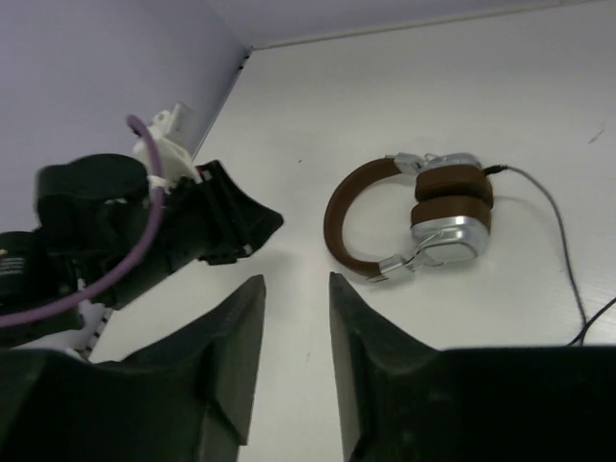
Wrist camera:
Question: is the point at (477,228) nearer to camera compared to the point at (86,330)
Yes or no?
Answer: yes

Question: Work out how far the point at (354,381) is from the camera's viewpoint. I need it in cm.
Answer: 7.8

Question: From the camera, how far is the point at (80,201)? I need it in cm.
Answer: 23.7

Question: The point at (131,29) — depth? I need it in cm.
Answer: 68.1

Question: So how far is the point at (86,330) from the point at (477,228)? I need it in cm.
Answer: 72.7

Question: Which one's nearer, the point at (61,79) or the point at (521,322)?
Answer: point at (521,322)

